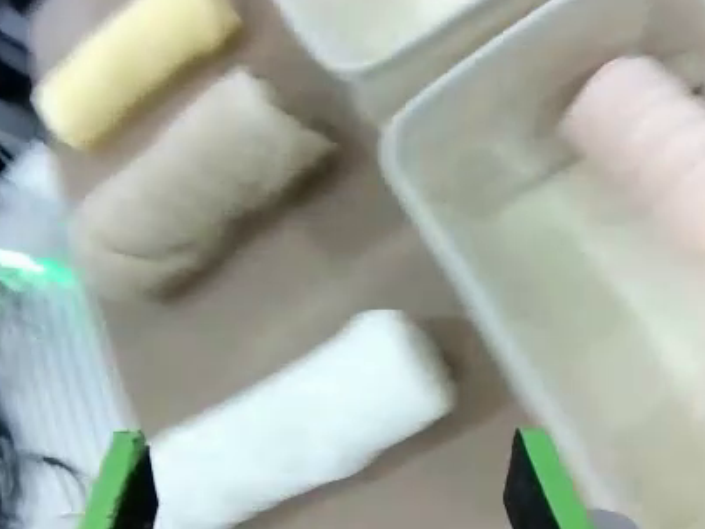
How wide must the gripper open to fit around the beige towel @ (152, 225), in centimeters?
9.3cm.

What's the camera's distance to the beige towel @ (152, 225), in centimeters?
45.7cm.

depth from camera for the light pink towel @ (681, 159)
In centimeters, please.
29.4cm.

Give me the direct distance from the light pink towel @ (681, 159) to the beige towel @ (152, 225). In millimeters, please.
358mm.

